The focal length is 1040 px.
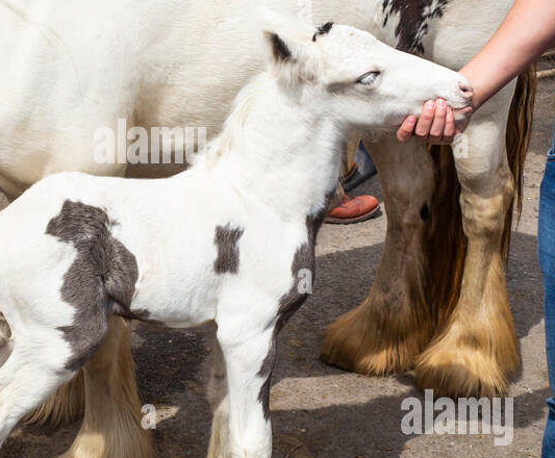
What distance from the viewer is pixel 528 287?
16.6 ft

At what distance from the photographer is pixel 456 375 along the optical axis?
4.02 meters

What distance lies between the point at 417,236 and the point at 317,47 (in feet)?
5.67

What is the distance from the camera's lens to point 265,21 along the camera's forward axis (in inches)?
102

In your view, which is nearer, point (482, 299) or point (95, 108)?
point (95, 108)

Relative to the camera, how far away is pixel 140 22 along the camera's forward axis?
286 cm

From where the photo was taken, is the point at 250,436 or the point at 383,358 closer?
the point at 250,436

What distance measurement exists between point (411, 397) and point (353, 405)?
0.80ft

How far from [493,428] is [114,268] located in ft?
5.98

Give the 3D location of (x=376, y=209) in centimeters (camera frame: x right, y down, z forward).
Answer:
(52, -11, 572)

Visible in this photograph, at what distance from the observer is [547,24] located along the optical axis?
2.60m

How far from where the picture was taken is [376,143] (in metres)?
4.09

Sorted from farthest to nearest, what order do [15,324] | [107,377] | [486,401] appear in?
[486,401], [107,377], [15,324]

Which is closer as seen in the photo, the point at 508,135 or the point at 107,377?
the point at 107,377

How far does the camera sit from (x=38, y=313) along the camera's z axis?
2546mm

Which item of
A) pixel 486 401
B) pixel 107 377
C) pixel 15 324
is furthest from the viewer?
pixel 486 401

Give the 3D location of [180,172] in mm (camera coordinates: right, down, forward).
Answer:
(-292, -171, 3132)

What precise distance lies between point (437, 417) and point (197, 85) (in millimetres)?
1634

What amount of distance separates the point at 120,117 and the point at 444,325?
74.2 inches

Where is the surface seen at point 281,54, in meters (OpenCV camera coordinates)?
(0.01, -0.44, 2.63)

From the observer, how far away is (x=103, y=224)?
2.58m

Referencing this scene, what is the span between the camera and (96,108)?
2800mm

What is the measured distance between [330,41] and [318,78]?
97 millimetres
